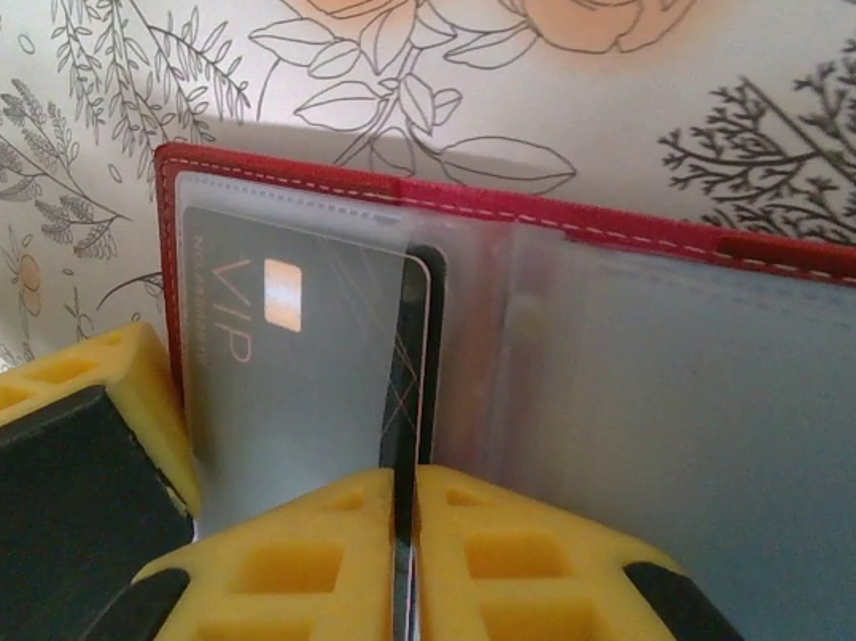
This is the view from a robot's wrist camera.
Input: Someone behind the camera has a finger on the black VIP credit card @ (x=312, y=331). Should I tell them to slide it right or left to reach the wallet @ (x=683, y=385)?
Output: right
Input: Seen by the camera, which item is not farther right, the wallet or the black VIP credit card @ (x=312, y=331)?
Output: the black VIP credit card
